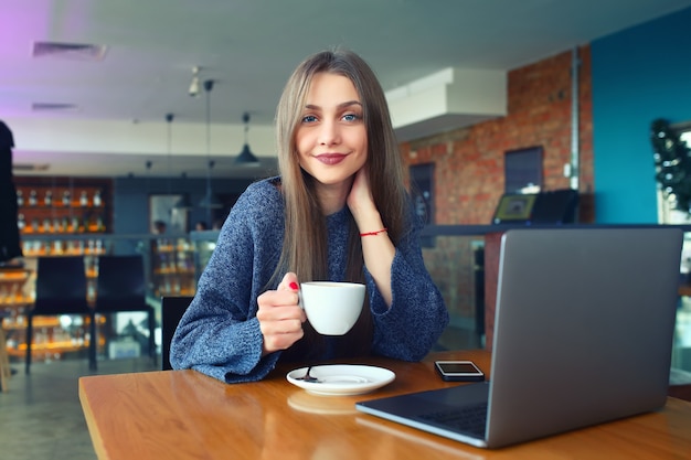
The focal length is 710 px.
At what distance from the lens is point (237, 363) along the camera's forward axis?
3.68 ft

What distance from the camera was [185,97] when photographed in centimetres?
867

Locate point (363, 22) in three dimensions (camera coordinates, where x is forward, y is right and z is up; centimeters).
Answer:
(556, 14, 161)

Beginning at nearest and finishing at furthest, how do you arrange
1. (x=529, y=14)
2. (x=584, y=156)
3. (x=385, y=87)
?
(x=529, y=14) < (x=584, y=156) < (x=385, y=87)

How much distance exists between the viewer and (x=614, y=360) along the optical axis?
0.84 meters

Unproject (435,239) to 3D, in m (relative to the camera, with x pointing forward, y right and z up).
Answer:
(3.79, 0.48, -0.05)

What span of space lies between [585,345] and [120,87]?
7.95 m

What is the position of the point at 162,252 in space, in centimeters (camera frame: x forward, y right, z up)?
(537, -137, -17)

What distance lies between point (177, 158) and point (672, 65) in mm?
7818

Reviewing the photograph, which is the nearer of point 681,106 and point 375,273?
point 375,273

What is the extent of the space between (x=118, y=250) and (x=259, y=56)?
2415 mm

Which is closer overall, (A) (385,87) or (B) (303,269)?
(B) (303,269)

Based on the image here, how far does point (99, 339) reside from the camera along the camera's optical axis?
5.04 meters

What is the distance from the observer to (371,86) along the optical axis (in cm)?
130

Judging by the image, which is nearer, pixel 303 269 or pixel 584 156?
pixel 303 269

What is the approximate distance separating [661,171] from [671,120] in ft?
1.60

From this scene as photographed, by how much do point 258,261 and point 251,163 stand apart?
7.46m

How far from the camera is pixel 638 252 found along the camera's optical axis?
0.82 meters

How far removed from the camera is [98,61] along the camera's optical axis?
22.4ft

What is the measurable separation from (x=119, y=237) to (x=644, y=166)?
418 centimetres

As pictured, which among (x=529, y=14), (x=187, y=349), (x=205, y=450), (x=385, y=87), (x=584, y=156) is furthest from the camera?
(x=385, y=87)

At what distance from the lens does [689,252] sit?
405cm

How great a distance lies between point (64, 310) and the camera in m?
4.97
